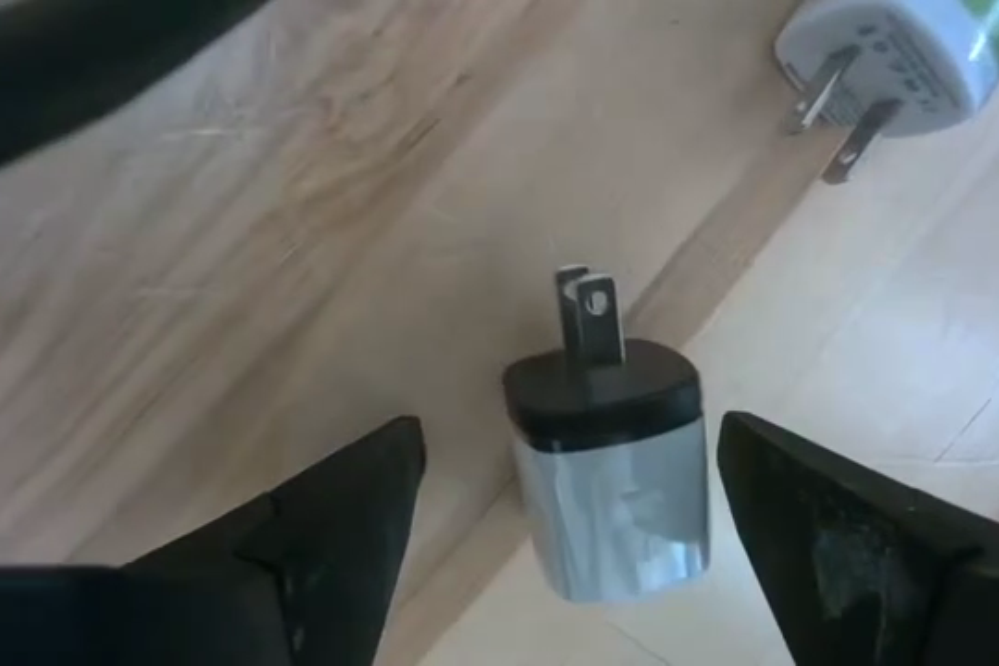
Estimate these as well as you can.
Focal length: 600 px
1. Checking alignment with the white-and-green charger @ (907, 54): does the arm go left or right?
Right, as far as I can tell.
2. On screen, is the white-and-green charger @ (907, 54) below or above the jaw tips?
In the shot, the white-and-green charger @ (907, 54) is above the jaw tips.
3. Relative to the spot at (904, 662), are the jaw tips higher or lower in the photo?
The jaw tips are higher in the photo.
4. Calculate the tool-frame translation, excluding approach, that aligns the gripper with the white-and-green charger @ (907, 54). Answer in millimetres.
Move 51 millimetres to the right and 66 millimetres up.
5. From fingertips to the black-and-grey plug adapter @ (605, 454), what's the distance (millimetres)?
It's 24 millimetres.
